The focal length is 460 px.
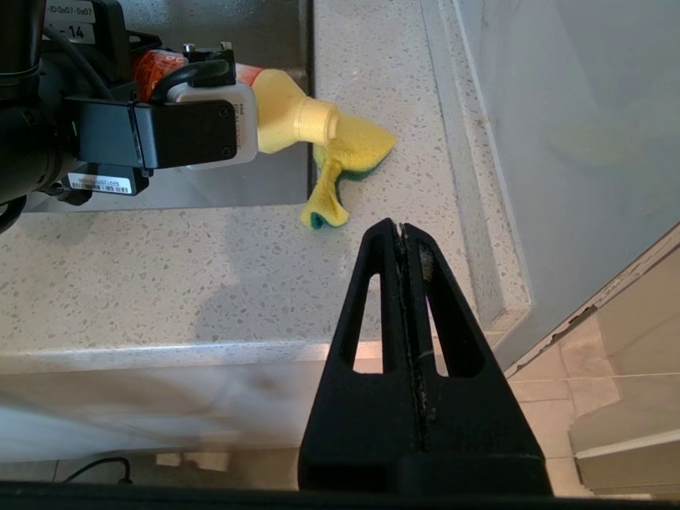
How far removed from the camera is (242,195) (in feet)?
1.103

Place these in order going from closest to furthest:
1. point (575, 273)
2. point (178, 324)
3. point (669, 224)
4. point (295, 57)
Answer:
point (669, 224)
point (575, 273)
point (178, 324)
point (295, 57)

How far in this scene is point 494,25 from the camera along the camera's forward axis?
0.839ft

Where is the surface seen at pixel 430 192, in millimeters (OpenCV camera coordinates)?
(59, -41, 296)

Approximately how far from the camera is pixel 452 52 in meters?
0.300

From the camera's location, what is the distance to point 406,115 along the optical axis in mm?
332

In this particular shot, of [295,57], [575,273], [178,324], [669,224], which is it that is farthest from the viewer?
[295,57]

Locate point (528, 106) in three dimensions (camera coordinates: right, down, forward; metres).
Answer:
(0.093, -0.073, 0.220)

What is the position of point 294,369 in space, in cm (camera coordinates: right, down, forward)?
(-3.4, 8.4, 33.6)

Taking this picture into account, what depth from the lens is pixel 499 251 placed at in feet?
0.762

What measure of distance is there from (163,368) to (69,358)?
60mm

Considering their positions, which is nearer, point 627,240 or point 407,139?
point 627,240

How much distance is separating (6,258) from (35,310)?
0.166 ft

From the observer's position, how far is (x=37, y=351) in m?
0.288

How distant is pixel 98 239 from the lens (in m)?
0.324

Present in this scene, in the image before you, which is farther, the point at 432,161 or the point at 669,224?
the point at 432,161

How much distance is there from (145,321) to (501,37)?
0.272 metres

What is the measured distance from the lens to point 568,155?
0.619ft

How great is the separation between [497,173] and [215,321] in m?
0.192

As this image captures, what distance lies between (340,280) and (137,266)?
0.453 feet

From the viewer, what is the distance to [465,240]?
0.907 feet

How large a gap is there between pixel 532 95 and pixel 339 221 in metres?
0.123

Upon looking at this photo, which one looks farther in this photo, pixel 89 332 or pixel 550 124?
pixel 89 332
